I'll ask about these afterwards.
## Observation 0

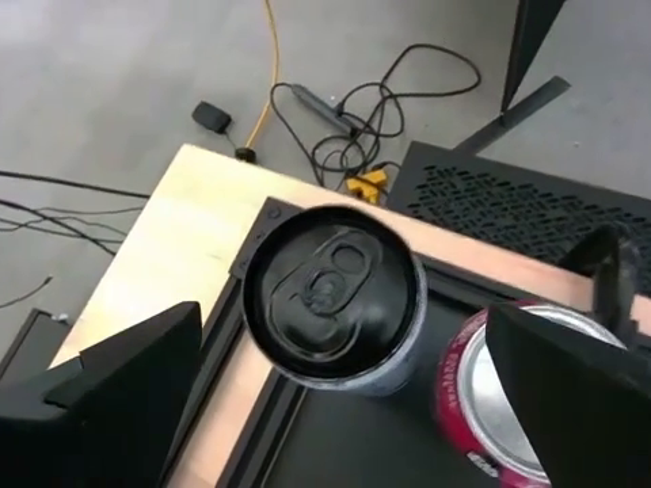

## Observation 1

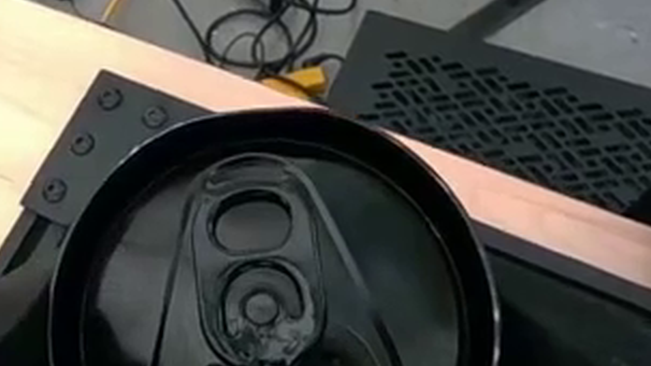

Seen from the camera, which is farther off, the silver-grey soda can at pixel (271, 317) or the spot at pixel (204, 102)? the spot at pixel (204, 102)
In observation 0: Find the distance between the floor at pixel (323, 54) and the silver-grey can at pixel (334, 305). approx. 1.462 m
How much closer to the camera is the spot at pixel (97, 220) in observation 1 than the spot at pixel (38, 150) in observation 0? 1.466 m
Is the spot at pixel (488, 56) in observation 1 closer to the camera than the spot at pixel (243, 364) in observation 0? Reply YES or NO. NO
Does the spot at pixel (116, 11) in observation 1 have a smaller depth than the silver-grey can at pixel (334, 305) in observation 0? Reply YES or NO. NO
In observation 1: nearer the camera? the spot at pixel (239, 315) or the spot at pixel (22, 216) the spot at pixel (239, 315)
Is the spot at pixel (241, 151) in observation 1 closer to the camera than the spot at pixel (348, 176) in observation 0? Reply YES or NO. YES
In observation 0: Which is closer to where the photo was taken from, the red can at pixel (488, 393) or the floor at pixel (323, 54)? the red can
